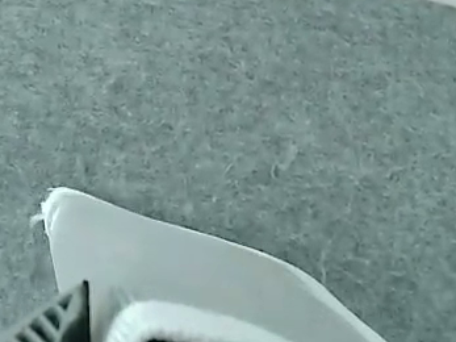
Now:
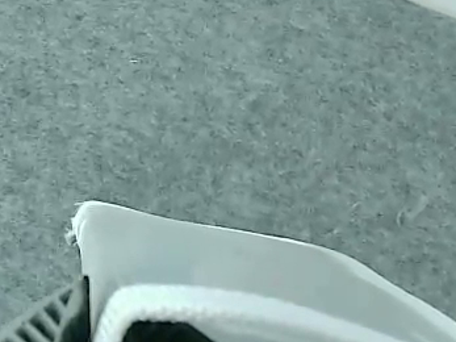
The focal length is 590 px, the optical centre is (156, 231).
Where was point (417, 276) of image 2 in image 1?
[299, 224]
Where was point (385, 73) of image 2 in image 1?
[241, 33]
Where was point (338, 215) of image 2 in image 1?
[214, 179]
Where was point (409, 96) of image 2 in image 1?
[267, 52]
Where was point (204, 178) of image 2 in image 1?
[77, 168]
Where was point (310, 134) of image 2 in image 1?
[177, 106]
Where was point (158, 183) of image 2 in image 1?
[30, 182]
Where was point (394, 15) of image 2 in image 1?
out of view
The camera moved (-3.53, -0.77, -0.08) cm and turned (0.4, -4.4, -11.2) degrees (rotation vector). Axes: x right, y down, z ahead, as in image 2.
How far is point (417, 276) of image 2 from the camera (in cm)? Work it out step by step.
Match in image 1: (299, 224)
Lens distortion: small
Corrected for the turn = (299, 224) rotated by (-0.4, 4.4, 11.2) degrees = (346, 261)
Shift in x = 346 - 417 = -71 px
Pixels from centre = 346 - 156 = 190 px
Depth = (focal length × move right - pixels from centre × move ahead) / shift = (590 × (-3.53) - 190 × (-0.08)) / (-71) = (-2082.7 - (-15.2)) / (-71) = -2067.5 / (-71) = 29.1 cm
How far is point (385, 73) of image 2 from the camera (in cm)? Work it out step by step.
Match in image 1: (241, 33)
Lens distortion: small
Corrected for the turn = (241, 33) rotated by (-0.4, 4.4, 11.2) degrees = (325, 59)
Shift in x = 325 - 385 = -60 px
Pixels from centre = 325 - 156 = 169 px
Depth = (focal length × move right - pixels from centre × move ahead) / shift = (590 × (-3.53) - 169 × (-0.08)) / (-60) = (-2082.7 - (-13.52)) / (-60) = -2069.18 / (-60) = 34.5 cm
